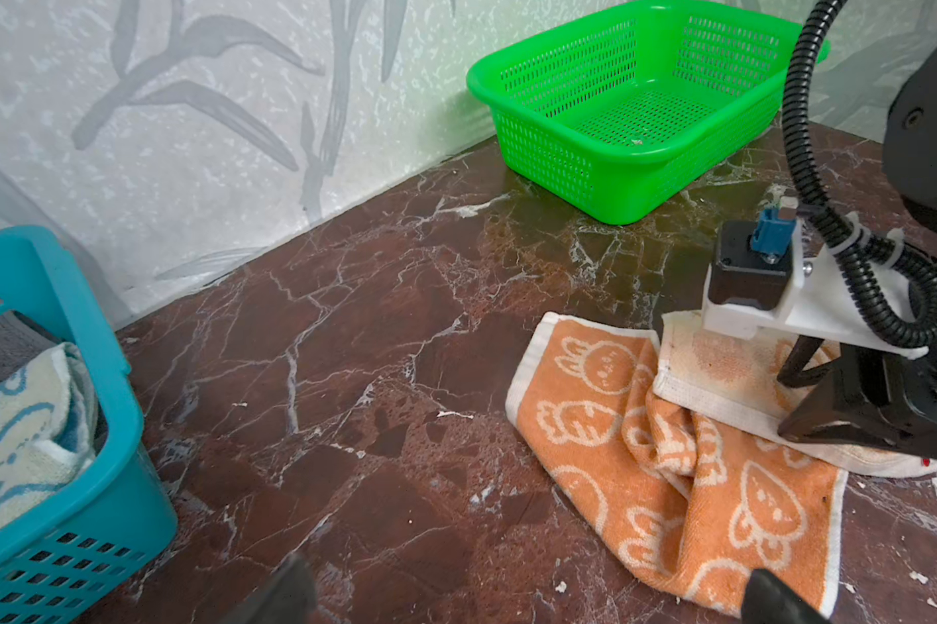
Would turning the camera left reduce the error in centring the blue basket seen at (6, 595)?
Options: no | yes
yes
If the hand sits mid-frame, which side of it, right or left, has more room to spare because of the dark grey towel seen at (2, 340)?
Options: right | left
right
